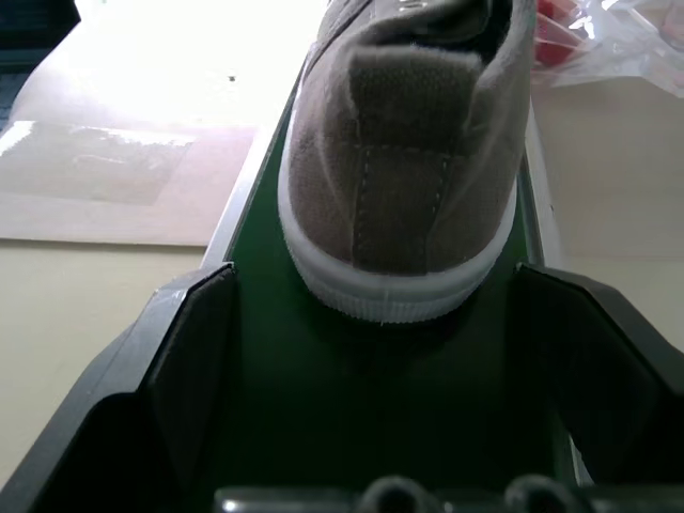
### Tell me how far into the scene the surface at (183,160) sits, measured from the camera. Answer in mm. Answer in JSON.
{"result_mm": 194}

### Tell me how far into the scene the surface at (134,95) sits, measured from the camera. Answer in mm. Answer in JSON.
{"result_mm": 230}

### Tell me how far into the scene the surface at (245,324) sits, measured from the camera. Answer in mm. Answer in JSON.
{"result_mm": 97}

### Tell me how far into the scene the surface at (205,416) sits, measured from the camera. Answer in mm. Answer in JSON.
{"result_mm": 76}

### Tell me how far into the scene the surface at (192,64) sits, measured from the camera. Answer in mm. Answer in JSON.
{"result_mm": 249}

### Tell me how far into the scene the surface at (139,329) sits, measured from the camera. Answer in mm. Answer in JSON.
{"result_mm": 66}

